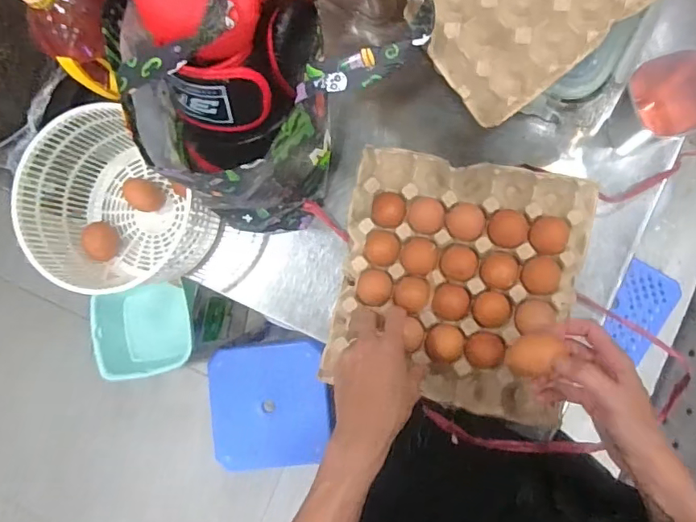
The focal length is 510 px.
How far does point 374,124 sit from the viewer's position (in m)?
0.697

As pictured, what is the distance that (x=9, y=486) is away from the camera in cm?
197.9

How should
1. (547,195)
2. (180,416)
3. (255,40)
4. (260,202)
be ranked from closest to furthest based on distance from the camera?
(255,40), (260,202), (547,195), (180,416)

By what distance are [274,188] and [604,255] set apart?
0.426 m

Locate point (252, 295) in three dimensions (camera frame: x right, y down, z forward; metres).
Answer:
(-0.135, 0.049, 0.749)

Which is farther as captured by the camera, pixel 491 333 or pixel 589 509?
pixel 491 333

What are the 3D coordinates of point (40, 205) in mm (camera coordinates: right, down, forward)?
(-388, -70, 688)

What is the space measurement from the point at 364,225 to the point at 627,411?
0.342 m

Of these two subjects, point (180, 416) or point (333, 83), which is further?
point (180, 416)

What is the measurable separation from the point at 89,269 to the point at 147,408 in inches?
39.25

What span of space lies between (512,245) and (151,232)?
512 mm

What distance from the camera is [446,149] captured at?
0.693 m

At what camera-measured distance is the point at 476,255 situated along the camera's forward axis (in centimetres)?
60.0

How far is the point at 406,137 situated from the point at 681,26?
0.414m

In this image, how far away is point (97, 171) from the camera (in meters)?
0.760

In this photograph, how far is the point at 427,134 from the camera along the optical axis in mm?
686

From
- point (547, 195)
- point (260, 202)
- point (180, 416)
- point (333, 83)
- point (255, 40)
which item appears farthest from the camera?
point (180, 416)

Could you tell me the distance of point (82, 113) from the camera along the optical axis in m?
0.679

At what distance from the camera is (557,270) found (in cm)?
57.5

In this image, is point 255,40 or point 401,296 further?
point 401,296

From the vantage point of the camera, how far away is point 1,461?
197.2 cm

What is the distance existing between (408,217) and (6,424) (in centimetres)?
187.1

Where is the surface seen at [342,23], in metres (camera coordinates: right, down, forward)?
(-0.006, -0.336, 0.731)
